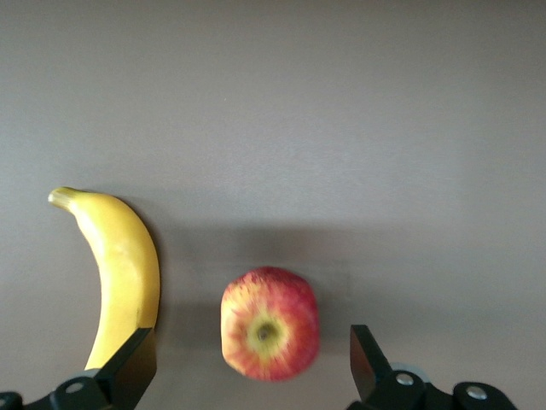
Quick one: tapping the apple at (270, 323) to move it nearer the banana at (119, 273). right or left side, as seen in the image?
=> right
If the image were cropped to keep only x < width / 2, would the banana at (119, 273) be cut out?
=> no
